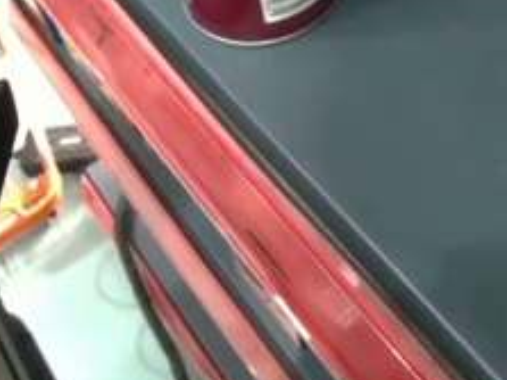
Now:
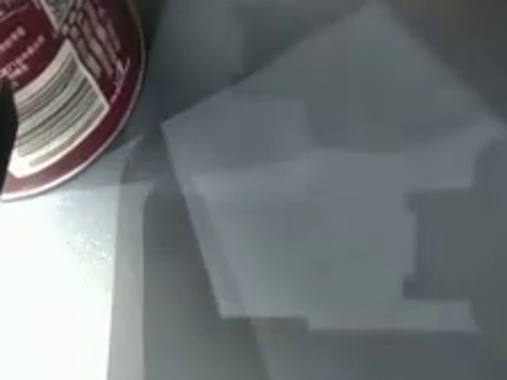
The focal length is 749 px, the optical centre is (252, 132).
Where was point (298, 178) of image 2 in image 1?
[429, 29]
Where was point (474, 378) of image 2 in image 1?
out of view
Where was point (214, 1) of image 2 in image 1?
out of view
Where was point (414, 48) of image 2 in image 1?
out of view
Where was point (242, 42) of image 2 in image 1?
out of view
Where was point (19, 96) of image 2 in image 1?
out of view
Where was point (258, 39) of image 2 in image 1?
out of view
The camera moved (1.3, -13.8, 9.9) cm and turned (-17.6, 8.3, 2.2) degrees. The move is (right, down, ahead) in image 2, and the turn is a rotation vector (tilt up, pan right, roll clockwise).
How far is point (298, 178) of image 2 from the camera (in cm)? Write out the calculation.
In image 1: (429, 29)
Lens distortion: small
Without the rotation = (429, 29) rotated by (17.6, -8.3, -2.2) degrees = (319, -224)
Disparity in y = -224 - 178 = -402 px
Pixels from centre = -224 - 132 = -356 px
Depth = (focal length * move down - pixels from centre * move ahead) / disparity = (749 * (-13.8) - (-356) * 9.9) / (-402) = (-10336.2 - (-3524.4)) / (-402) = -6811.8 / (-402) = 16.9 cm
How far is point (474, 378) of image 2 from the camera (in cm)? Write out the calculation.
In image 1: out of view, so can't triangulate
Depth by eye: about 15.0 cm
